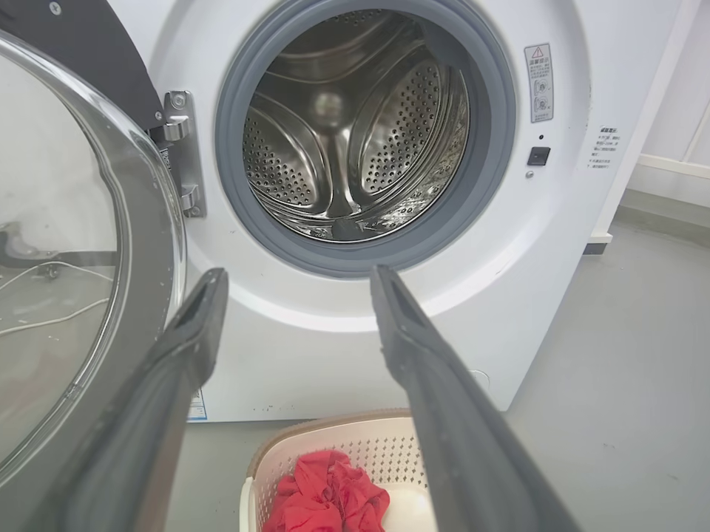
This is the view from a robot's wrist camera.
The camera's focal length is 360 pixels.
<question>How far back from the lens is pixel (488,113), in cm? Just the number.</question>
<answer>42.8</answer>
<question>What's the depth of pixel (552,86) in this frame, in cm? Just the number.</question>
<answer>41.8</answer>
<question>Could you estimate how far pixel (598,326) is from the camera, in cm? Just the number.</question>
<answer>99.4</answer>
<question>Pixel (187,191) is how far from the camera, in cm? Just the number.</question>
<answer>39.8</answer>
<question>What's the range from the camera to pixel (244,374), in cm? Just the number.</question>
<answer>55.3</answer>
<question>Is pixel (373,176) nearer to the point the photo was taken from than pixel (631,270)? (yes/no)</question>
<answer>Yes.</answer>
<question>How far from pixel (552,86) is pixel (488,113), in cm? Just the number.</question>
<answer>7.1</answer>
